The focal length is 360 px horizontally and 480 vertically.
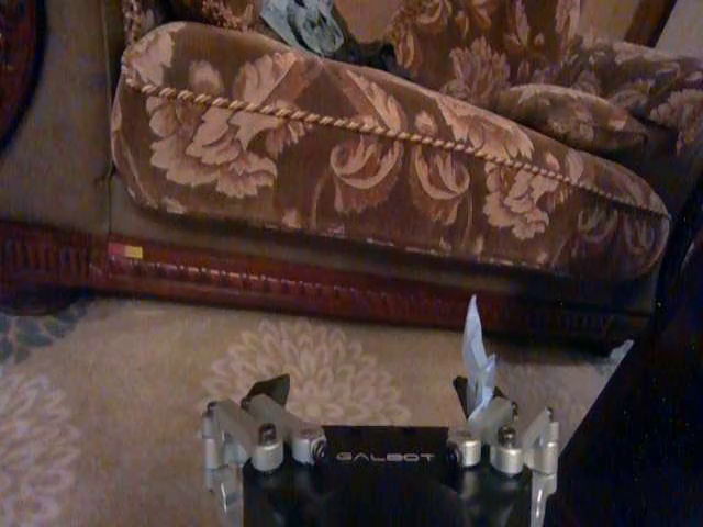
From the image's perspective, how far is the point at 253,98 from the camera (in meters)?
0.56

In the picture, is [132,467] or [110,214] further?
[110,214]

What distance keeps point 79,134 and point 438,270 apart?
742mm

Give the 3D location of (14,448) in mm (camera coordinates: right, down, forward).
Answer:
(-514, 203, 534)

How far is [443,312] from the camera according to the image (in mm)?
935

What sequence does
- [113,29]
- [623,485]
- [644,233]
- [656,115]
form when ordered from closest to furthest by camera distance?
1. [113,29]
2. [623,485]
3. [644,233]
4. [656,115]

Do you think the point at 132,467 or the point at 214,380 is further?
the point at 214,380

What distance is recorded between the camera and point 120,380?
2.163 feet

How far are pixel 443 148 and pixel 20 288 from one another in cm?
82.5

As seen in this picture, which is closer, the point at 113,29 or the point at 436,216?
the point at 113,29

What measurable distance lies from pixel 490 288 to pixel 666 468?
0.46m

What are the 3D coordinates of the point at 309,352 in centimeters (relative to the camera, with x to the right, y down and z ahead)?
(-11.5, 15.2, 85.7)

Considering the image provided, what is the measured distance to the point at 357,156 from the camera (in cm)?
63.1

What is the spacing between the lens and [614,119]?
3.328 feet

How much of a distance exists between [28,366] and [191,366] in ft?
0.86

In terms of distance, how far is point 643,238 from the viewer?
0.92 metres

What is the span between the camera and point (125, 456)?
574 mm

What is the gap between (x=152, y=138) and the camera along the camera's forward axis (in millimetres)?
534

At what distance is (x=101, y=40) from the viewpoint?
0.54m

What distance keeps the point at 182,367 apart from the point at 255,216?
0.978 feet

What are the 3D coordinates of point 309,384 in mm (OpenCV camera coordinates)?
(-106, 193, 791)

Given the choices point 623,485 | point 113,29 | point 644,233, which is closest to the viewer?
point 113,29

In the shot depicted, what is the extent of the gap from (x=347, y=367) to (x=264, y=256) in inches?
11.16
